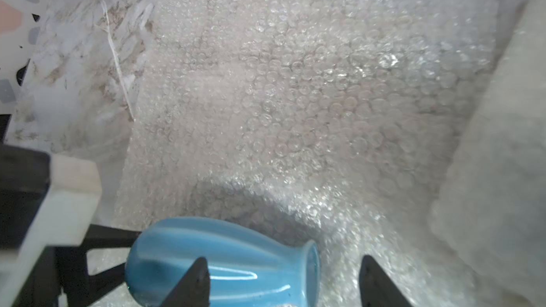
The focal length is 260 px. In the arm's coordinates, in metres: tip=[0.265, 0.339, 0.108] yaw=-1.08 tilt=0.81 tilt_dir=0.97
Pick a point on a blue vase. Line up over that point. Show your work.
Blue vase: at (264, 274)
Where the gripper would land: (345, 233)
Offset right in the picture ~ -0.037 m
Offset up in the picture ~ -0.018 m
Picture right, in the arm's axes = (cos(yaw), sin(yaw)) = (cos(-1.08), sin(-1.08)) = (0.471, -0.882)
Picture up, in the arm's axes = (-sin(yaw), cos(yaw)) = (0.882, 0.471)
Move = offset right * picture right + offset up * picture up = -0.037 * (0.471, -0.882) + (-0.018) * (0.882, 0.471) = (-0.033, 0.024) m
Goal = tip + move = (0.265, 0.339) + (-0.033, 0.024) = (0.232, 0.363) m
Distance to move = sqrt((-0.033)**2 + 0.024**2) = 0.041 m
Already lined up (within 0.02 m)? 0.041 >= 0.02, so no
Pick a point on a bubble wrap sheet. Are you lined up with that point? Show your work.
Bubble wrap sheet: at (325, 13)
Where the gripper would land: (345, 233)
Offset right in the picture ~ -0.008 m
Offset up in the picture ~ 0.153 m
Picture right, in the arm's axes = (cos(yaw), sin(yaw)) = (cos(-1.08), sin(-1.08)) = (0.471, -0.882)
Picture up, in the arm's axes = (-sin(yaw), cos(yaw)) = (0.882, 0.471)
Move = offset right * picture right + offset up * picture up = -0.008 * (0.471, -0.882) + 0.153 * (0.882, 0.471) = (0.131, 0.079) m
Goal = tip + move = (0.265, 0.339) + (0.131, 0.079) = (0.396, 0.418) m
Distance to move = sqrt(0.131**2 + 0.079**2) = 0.153 m
Lined up (within 0.02 m)? 0.153 >= 0.02, so no
